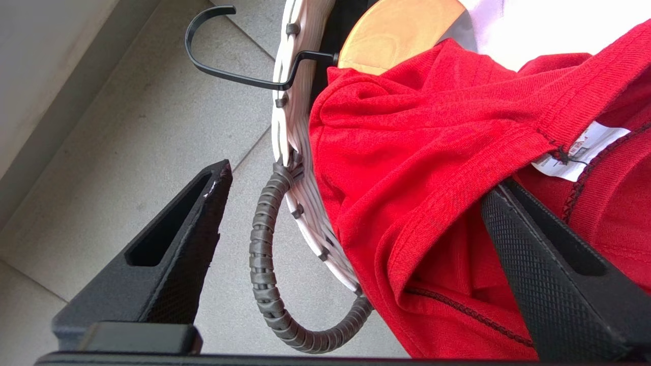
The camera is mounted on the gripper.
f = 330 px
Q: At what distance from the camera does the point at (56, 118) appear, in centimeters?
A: 48.0 centimeters.
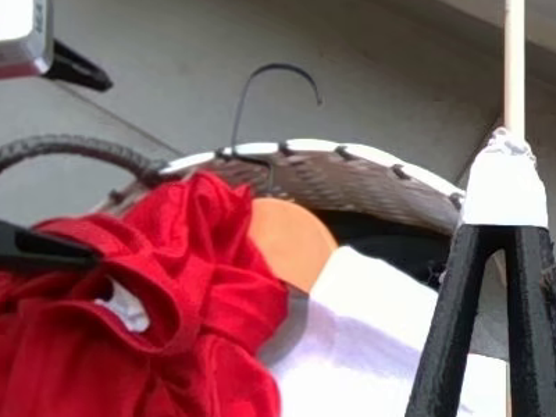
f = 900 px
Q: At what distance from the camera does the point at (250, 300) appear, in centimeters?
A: 49.8 centimeters.
